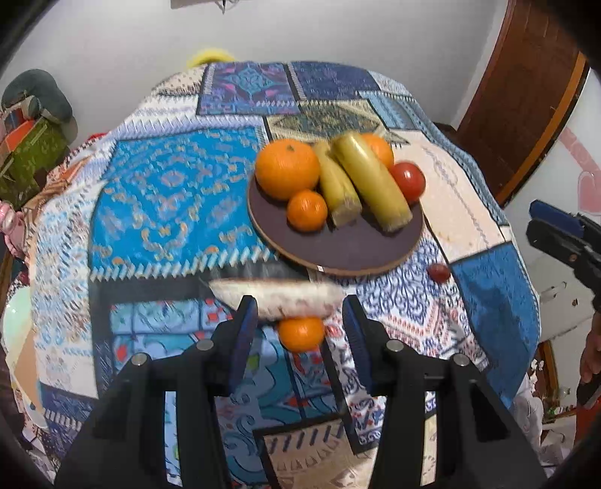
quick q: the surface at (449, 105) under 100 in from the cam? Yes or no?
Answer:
Yes.
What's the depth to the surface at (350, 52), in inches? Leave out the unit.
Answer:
40.1
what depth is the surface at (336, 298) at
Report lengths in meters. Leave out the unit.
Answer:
0.165
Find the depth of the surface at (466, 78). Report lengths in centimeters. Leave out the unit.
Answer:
123.3
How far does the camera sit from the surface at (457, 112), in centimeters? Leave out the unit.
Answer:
157.4
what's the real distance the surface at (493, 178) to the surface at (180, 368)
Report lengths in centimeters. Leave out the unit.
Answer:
214.6
